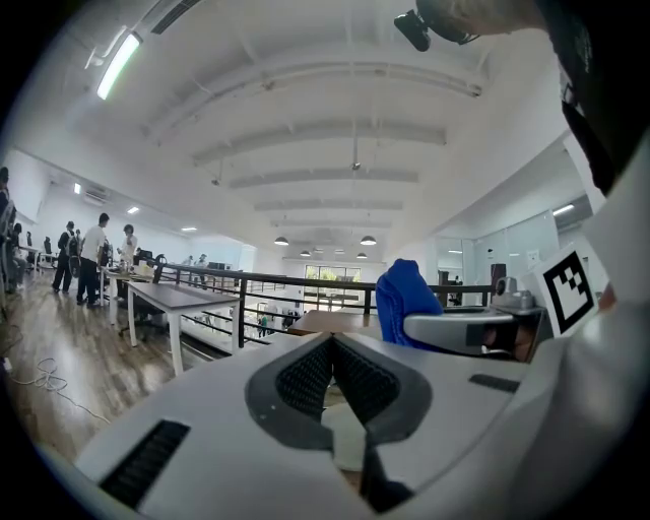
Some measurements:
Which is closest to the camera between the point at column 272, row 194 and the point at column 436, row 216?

The point at column 436, row 216.

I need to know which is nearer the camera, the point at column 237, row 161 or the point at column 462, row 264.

The point at column 237, row 161.

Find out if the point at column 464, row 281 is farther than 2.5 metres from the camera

Yes.

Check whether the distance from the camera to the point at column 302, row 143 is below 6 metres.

Yes.

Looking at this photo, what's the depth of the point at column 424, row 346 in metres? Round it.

0.1 metres.

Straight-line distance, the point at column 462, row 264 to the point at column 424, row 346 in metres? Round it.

5.1 metres.

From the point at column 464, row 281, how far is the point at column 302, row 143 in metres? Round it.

5.3 metres.

